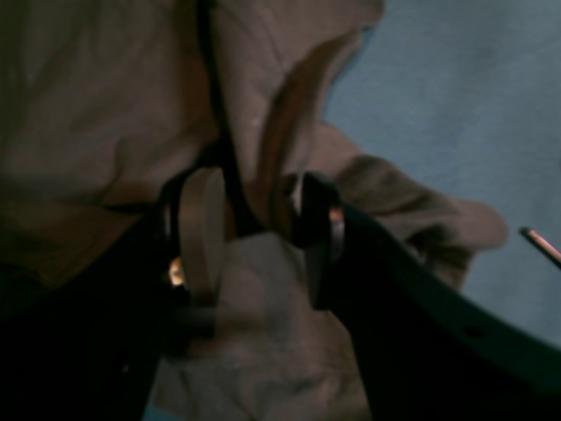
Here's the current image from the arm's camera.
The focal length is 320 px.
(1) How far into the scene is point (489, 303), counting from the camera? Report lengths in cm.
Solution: It's roughly 17.7 cm from the lens.
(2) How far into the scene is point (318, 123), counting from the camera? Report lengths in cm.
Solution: The depth is 15.2 cm.
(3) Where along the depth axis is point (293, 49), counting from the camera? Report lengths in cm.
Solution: Maybe 16.3 cm.
